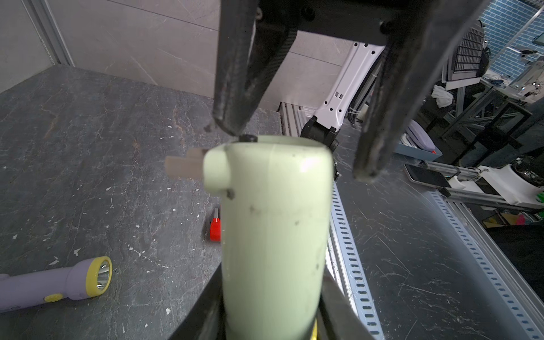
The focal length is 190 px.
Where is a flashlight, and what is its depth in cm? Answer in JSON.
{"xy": [82, 281], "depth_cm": 24.4}
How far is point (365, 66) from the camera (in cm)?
37.0
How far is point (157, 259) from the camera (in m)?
0.32
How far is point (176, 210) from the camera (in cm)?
37.7
